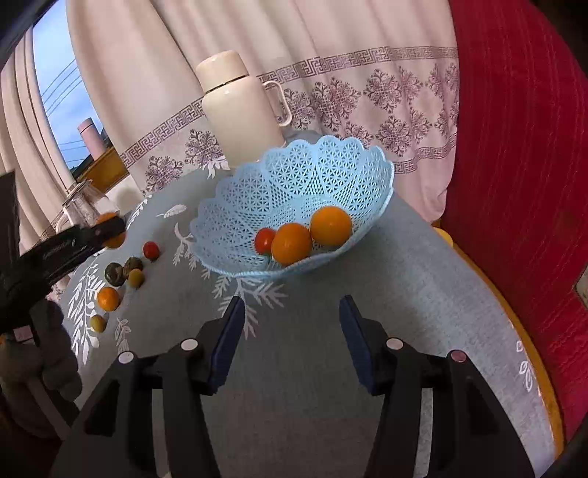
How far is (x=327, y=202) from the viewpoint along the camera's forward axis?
0.260m

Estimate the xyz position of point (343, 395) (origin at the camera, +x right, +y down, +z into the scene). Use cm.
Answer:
(3.2, 9.3, 11.2)

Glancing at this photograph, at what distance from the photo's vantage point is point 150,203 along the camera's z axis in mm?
519

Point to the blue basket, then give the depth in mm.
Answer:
[294, 191], 295 mm

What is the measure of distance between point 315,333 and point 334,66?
71.8cm

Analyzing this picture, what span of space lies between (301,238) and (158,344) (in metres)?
0.184

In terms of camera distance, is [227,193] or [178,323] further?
[227,193]

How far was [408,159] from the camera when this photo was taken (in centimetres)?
67.6

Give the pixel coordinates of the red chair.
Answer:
[515, 147]

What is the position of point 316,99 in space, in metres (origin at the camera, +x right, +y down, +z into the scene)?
(0.067, -0.383, 0.519)

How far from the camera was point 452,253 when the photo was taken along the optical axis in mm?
157

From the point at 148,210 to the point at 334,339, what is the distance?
1.793ft

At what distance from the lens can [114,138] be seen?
447mm

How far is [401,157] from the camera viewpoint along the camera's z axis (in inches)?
26.46

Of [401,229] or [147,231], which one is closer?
[401,229]

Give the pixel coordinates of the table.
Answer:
(423, 294)

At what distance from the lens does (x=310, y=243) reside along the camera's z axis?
0.199 metres

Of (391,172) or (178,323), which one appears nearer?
(391,172)

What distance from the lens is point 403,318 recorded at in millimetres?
132

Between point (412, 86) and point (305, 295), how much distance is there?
2.648ft
